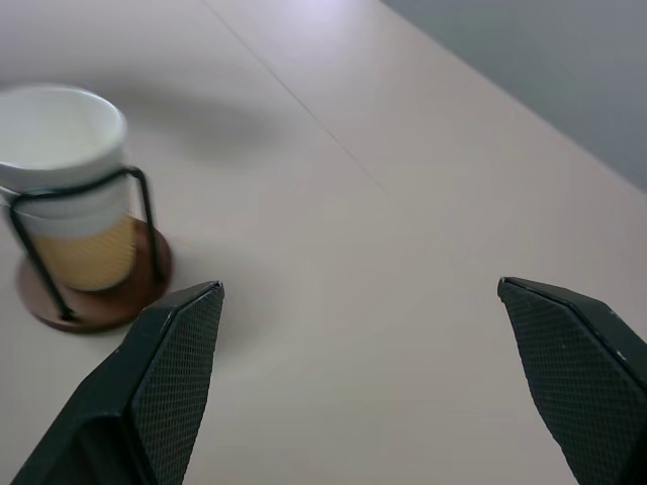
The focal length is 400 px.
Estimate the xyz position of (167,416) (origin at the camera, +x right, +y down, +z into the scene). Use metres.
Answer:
(-0.026, 0.030, 0.068)

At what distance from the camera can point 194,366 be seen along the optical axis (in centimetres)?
8.2

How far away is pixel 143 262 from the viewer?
0.322 meters

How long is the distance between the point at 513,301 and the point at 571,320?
0.94 inches

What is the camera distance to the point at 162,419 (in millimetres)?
66

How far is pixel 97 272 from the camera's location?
0.282 m

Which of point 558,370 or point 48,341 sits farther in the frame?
point 48,341

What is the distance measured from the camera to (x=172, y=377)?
2.77 inches

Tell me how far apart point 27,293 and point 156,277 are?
0.291 feet

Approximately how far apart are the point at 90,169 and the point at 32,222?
52 mm

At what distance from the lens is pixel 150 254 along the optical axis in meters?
0.304

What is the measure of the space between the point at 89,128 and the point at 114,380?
20.6 centimetres

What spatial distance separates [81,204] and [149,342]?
19.0 centimetres

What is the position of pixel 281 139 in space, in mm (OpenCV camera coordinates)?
(-43, -123, 477)

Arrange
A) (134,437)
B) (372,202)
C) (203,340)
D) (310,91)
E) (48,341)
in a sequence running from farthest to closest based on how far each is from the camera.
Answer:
(310,91) → (372,202) → (48,341) → (203,340) → (134,437)

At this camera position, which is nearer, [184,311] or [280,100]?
[184,311]

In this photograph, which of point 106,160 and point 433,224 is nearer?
point 106,160

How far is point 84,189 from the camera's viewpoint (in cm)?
21.6

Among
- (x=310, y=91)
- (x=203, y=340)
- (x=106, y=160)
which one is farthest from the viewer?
(x=310, y=91)

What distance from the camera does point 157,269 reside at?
1.022 ft

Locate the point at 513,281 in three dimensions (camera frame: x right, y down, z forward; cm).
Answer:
(4.9, 1.0, 10.0)

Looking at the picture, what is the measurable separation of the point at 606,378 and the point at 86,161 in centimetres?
23.1

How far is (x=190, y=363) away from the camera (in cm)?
7.9
